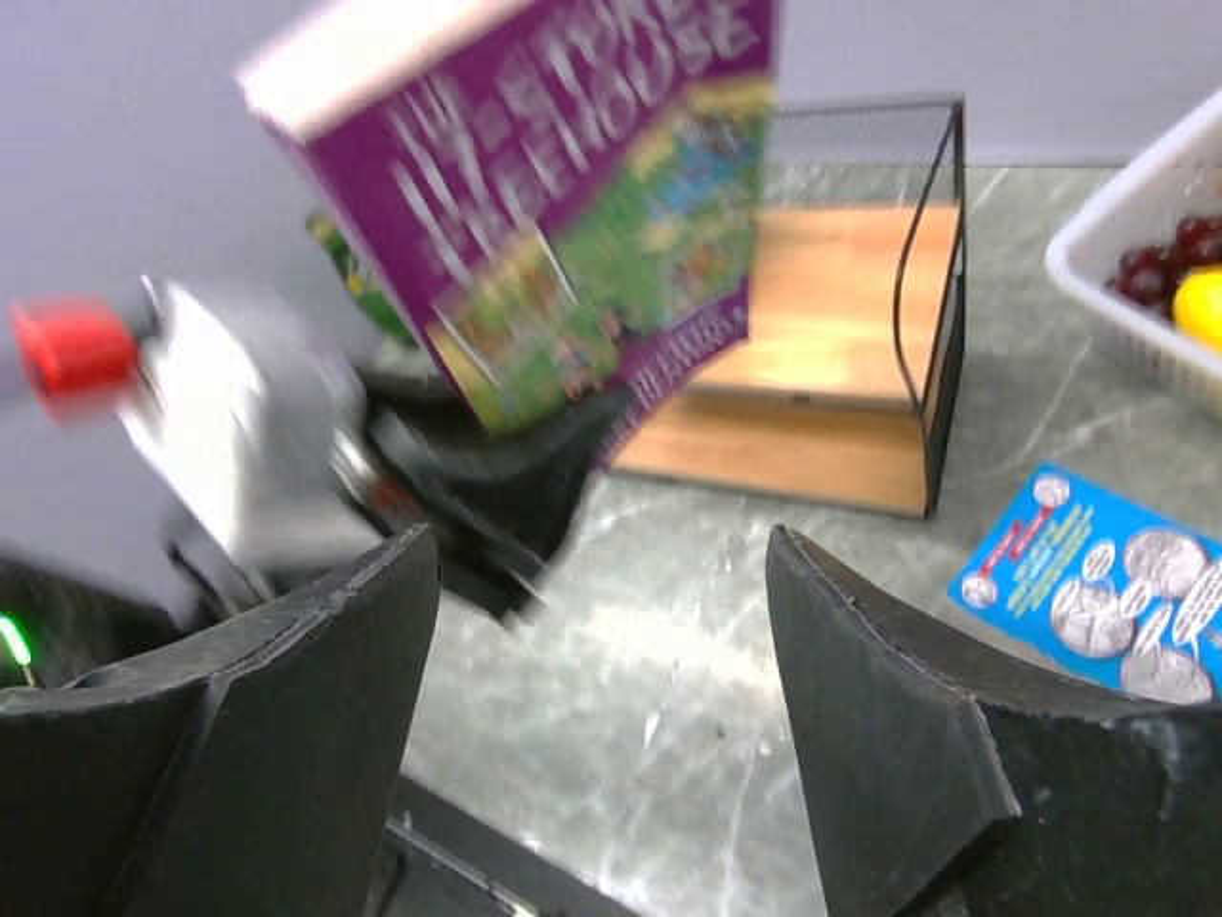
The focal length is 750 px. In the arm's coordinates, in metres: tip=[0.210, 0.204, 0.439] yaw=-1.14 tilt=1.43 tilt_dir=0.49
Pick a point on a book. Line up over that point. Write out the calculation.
Book: pixel (537, 170)
Going straight down, the gripper lands at: (867, 796)
Error right in the picture ≈ -0.015 m
Error up in the picture ≈ 0.102 m
Picture right, in the arm's axes = (cos(yaw), sin(yaw)) = (cos(-1.14), sin(-1.14)) = (0.418, -0.909)
Picture up, in the arm's axes = (-sin(yaw), cos(yaw)) = (0.909, 0.418)
Move = error right · picture right + error up · picture up = -0.015 · (0.418, -0.909) + 0.102 · (0.909, 0.418) = (0.086, 0.056) m
Target = tip + move = (0.210, 0.204) + (0.086, 0.056) = (0.296, 0.260) m
Length of the move = √(0.086² + 0.056²) = 0.103 m
Already lined up (within 0.02 m)? 0.103 ≥ 0.02, so no
